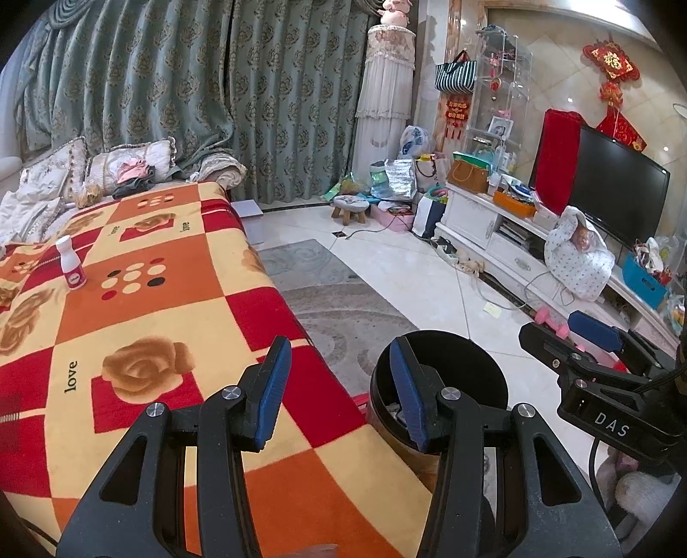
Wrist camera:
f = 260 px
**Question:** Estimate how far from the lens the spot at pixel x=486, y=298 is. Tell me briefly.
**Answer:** 1.40 metres.

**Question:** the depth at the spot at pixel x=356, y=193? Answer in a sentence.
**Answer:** The spot at pixel x=356, y=193 sits about 2.18 metres away.

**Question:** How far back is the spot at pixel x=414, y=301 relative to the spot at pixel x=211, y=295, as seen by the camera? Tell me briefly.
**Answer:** Roughly 0.91 metres.

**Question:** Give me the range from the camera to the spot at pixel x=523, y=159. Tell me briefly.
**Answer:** Estimated at 1.44 metres.

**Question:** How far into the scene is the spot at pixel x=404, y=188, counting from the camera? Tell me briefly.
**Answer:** About 2.01 metres.

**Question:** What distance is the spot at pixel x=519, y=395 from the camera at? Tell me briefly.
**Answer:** 0.86 metres, roughly.

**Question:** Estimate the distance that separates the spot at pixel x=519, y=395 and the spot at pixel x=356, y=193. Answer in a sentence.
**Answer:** That's roughly 1.92 metres.

